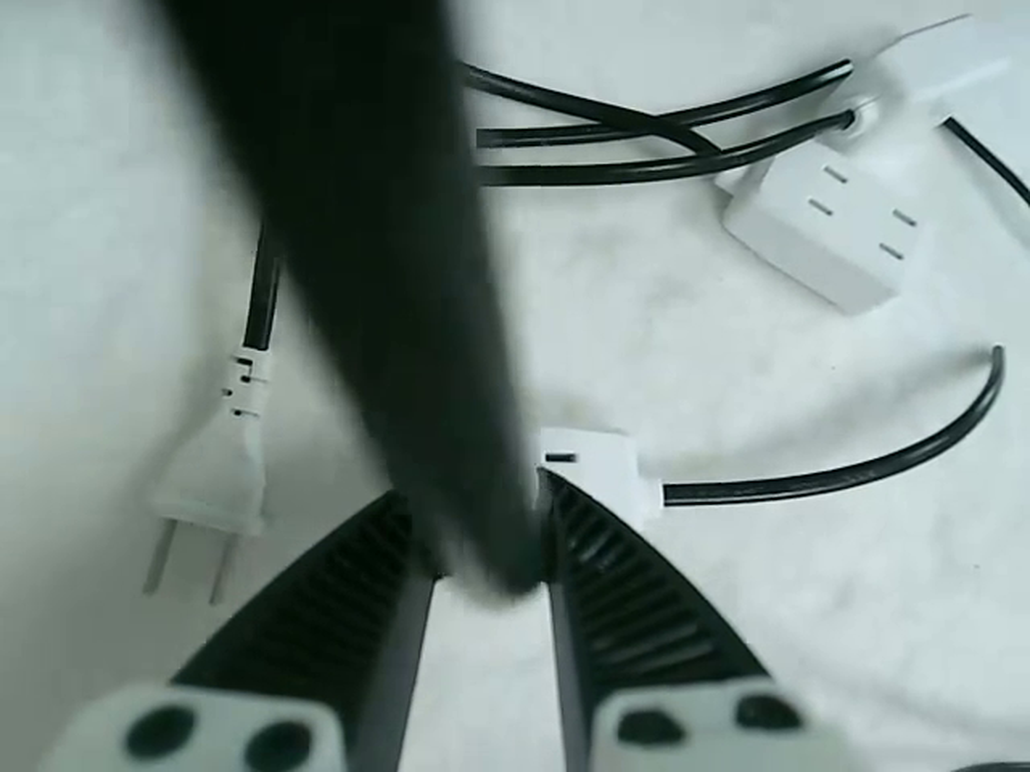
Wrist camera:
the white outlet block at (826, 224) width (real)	3.4 centimeters
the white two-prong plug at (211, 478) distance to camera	15.8 centimeters
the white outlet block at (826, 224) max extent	4.9 centimeters
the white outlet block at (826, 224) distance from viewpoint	19.1 centimeters
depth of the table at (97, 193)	17.8 centimeters
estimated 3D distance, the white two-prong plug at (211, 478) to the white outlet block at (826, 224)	16.3 centimeters
